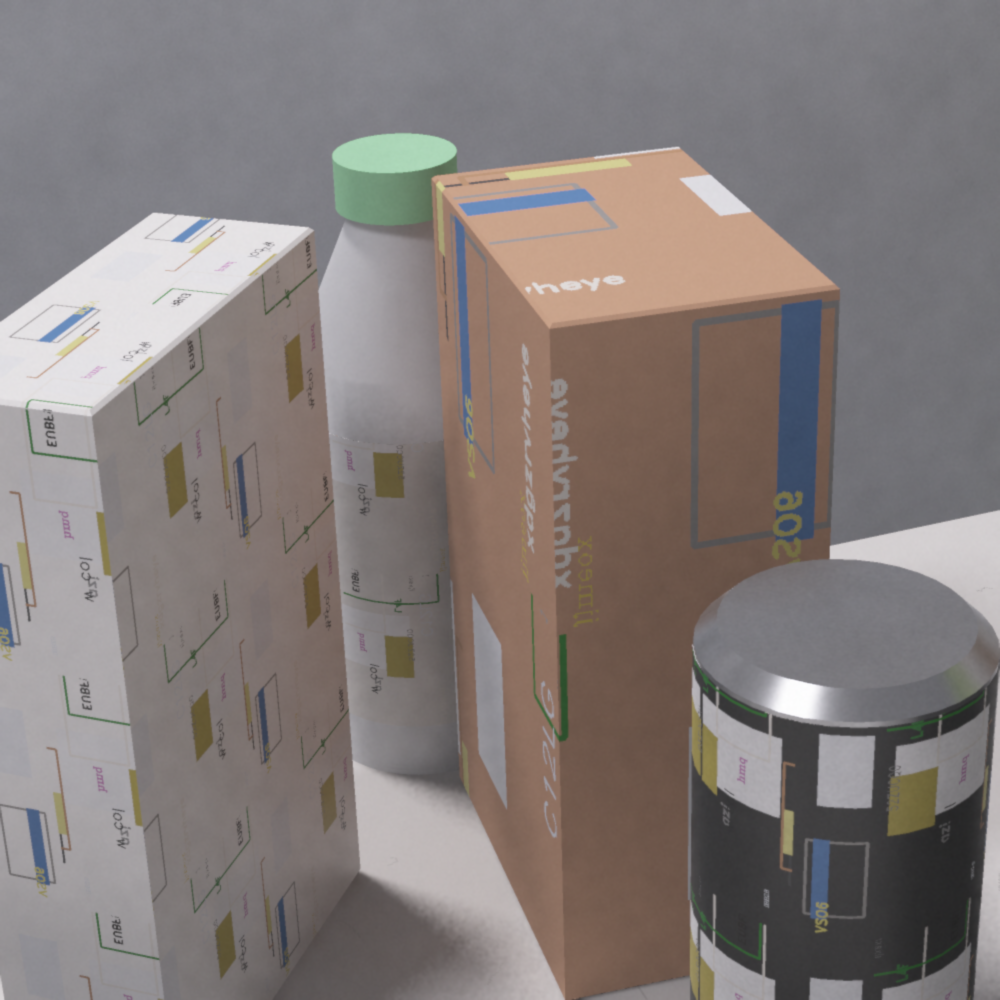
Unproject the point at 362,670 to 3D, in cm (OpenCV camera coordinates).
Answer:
(-3.6, 4.4, 58.5)

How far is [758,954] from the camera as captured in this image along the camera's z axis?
400mm

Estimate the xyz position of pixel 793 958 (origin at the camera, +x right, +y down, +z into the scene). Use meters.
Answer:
(0.051, 0.080, 0.397)

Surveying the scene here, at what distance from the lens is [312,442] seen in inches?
19.52

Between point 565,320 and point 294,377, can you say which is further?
point 294,377

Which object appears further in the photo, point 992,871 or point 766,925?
point 992,871

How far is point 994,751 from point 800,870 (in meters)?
0.223

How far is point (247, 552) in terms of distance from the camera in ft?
1.544

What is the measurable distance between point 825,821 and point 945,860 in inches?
0.98

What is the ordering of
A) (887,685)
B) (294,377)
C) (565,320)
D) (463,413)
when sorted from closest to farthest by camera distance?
(887,685) → (565,320) → (294,377) → (463,413)

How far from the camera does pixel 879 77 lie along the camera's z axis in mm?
1040

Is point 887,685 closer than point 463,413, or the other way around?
point 887,685

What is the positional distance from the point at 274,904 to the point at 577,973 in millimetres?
70

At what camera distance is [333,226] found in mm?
976

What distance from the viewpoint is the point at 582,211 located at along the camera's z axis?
49.3cm

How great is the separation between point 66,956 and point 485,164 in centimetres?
58.4

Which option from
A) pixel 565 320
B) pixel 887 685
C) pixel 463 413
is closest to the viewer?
pixel 887 685

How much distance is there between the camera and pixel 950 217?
1.086 m

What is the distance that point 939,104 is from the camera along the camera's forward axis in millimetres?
1057

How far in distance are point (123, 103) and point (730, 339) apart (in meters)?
0.529

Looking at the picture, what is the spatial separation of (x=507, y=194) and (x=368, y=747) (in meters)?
0.165

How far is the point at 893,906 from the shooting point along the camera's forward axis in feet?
1.279

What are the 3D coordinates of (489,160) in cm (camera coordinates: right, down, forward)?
(-0.5, -14.8, 98.9)
